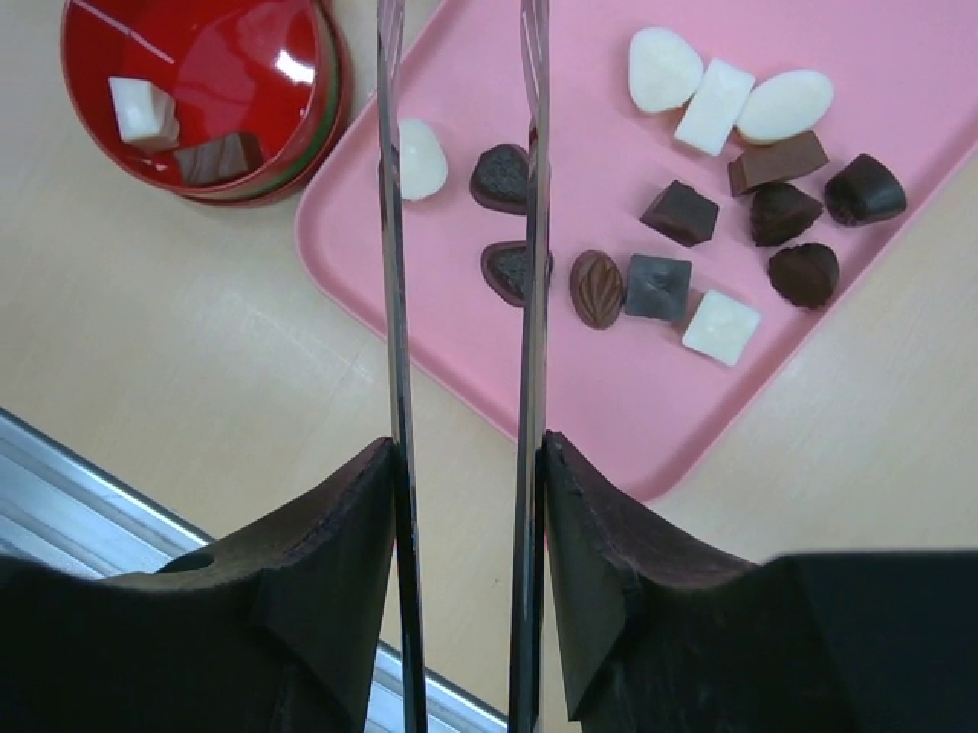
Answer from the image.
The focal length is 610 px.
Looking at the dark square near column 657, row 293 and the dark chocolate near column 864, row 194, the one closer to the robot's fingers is the dark square.
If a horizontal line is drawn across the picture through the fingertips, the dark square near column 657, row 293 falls above it.
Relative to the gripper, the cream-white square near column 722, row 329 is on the right.
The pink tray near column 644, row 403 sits 157 millimetres from the gripper's fingertips.
